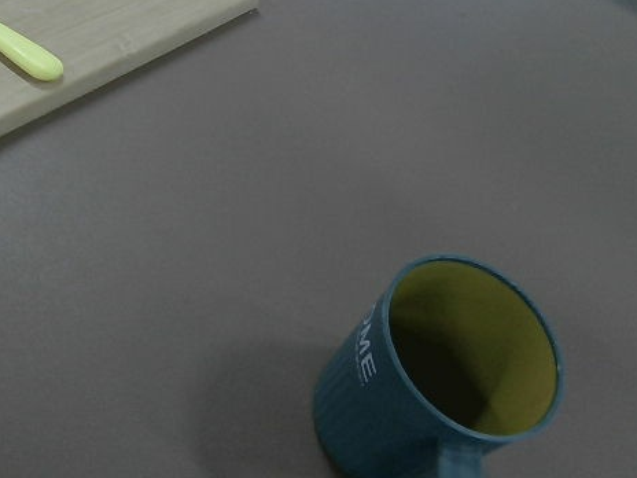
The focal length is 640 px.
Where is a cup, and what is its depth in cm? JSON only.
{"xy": [445, 377], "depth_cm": 32.7}
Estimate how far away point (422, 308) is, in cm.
31.7
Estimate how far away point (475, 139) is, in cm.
49.8
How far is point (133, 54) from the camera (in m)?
0.43
